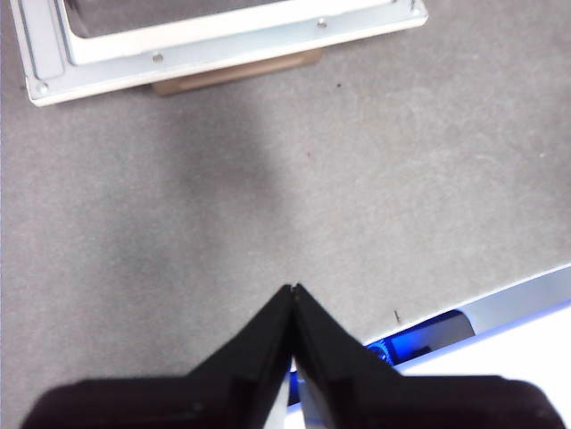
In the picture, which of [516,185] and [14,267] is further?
[516,185]

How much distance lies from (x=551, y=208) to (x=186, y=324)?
0.304 m

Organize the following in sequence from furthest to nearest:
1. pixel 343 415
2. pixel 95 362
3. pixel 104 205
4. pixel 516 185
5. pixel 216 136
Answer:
pixel 516 185
pixel 216 136
pixel 104 205
pixel 95 362
pixel 343 415

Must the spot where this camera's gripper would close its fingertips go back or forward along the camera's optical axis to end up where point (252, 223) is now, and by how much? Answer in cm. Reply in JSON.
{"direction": "forward", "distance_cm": 18.0}

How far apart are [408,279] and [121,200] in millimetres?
220

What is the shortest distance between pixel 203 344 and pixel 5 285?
5.46 inches

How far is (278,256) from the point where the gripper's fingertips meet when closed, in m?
0.177

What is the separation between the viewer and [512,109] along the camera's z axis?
355 millimetres

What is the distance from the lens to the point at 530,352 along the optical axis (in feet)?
1.042

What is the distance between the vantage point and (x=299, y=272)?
299mm

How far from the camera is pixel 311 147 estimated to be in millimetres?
324

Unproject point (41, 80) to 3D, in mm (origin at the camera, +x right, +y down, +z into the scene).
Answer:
(-163, -87, 264)

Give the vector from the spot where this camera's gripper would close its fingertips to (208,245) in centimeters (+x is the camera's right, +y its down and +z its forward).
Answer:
(-6.2, -0.8, 17.3)

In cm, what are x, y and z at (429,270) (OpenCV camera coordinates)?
(10.5, 4.2, 31.1)

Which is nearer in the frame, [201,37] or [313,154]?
[201,37]

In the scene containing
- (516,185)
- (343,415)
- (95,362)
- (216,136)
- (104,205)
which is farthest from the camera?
(516,185)

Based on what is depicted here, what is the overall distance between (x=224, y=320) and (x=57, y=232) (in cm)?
13.2

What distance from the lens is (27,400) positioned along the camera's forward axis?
0.260m

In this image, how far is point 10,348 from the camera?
265mm

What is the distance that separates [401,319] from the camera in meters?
0.300

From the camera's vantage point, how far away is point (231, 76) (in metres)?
0.326

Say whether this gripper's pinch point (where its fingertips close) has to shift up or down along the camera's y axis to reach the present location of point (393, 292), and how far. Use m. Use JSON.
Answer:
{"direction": "down", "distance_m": 0.028}

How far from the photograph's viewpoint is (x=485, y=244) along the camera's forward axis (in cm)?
32.2

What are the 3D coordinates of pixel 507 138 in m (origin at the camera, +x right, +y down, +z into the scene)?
(0.183, -0.066, 0.347)

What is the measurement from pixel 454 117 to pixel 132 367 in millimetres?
315

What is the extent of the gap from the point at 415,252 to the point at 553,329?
5.03 inches

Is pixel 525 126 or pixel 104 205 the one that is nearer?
pixel 104 205
